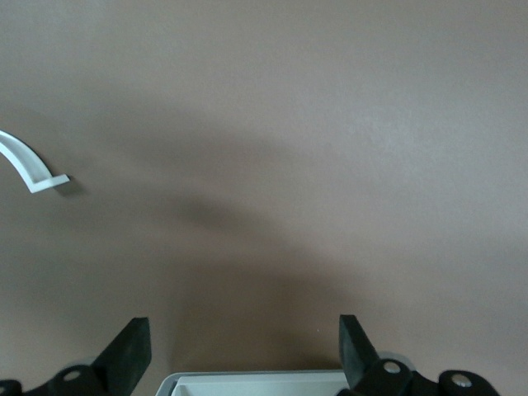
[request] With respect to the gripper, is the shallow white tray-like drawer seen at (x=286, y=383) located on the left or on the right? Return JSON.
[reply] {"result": "right"}
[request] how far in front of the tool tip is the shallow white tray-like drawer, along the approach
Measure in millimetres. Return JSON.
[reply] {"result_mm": 166}
